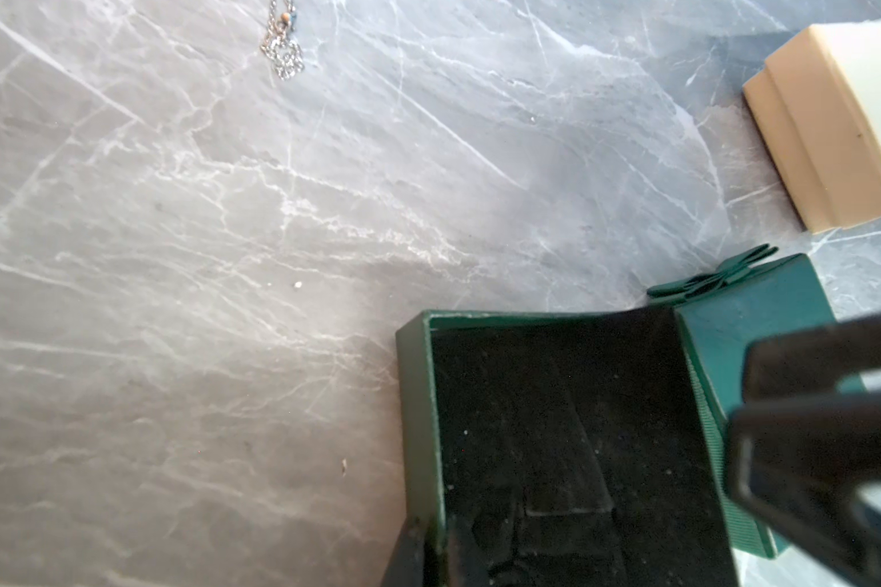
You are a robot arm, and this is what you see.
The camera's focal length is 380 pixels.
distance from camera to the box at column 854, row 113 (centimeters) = 17.1
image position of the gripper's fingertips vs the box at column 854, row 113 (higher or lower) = lower
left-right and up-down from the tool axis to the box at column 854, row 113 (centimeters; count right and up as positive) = 18.6, 8.7
